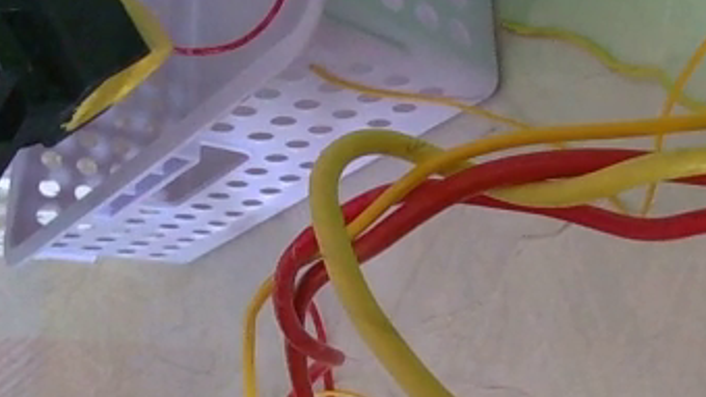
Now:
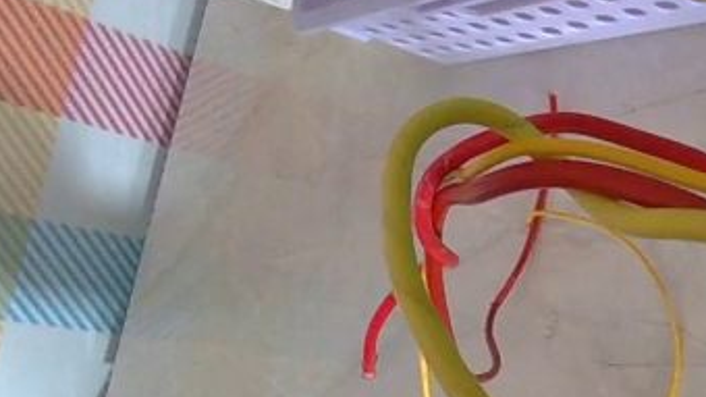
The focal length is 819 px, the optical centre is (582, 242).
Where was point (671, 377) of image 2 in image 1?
out of view
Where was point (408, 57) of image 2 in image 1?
[149, 266]
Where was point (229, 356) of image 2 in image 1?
out of view
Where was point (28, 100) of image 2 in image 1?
out of view
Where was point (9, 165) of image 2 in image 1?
out of view
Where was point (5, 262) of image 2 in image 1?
out of view
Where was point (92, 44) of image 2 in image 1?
out of view
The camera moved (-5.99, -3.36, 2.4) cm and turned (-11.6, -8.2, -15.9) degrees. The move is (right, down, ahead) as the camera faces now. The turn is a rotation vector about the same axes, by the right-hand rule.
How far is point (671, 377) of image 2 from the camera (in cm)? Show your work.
Same point in image 1: out of view, so can't triangulate
Estimated depth ≈ 28.2 cm
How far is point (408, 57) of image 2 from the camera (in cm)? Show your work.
Same point in image 1: (149, 266)
Lens distortion: small
With the camera's turn undone = (149, 266) rotated by (11.6, 8.2, 15.9) degrees = (311, 3)
Parallax in x = 311 - 408 = -97 px
Pixels from centre = 311 - 582 = -271 px
Depth = (focal length * move right - pixels from centre * move ahead) / parallax = (819 * (-5.99) - (-271) * 2.4) / (-97) = (-4905.81 - (-650.4)) / (-97) = -4255.41 / (-97) = 43.9 cm
